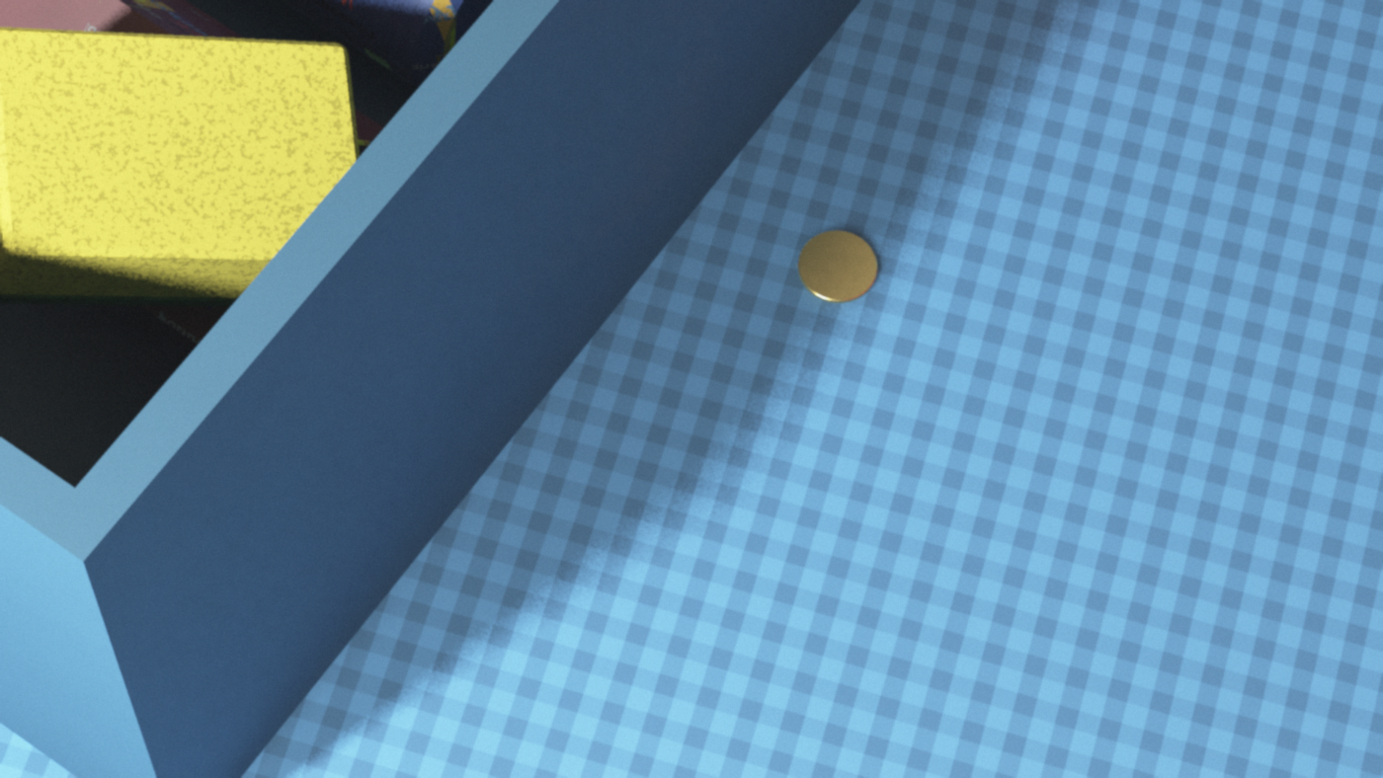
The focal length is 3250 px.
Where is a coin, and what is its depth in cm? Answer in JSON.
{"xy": [837, 267], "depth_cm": 101.5}
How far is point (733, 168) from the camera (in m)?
1.031
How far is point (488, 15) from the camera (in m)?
0.795
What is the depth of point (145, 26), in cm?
93.3
